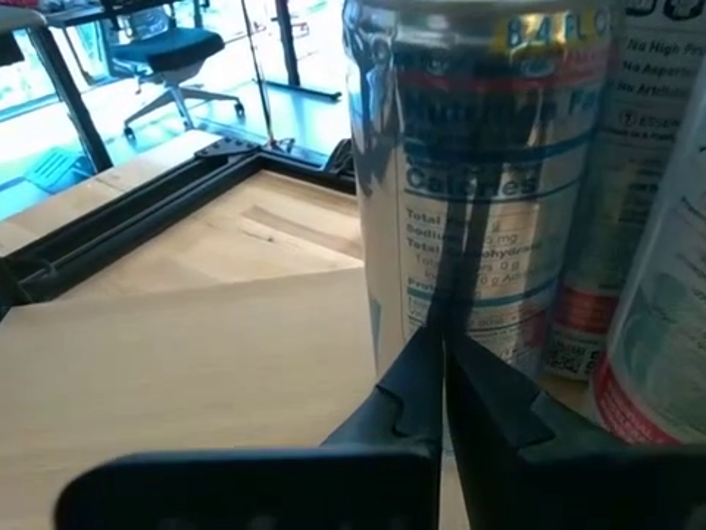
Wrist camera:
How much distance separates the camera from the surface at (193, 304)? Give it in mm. About 225 mm.
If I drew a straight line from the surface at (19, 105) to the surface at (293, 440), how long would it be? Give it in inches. Looks like 149 in.
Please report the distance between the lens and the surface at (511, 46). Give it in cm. 8 cm, roughly.
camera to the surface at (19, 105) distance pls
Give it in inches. Somewhere near 126 in.
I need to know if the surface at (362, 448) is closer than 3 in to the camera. yes
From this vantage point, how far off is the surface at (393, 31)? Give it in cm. Looks like 8 cm.
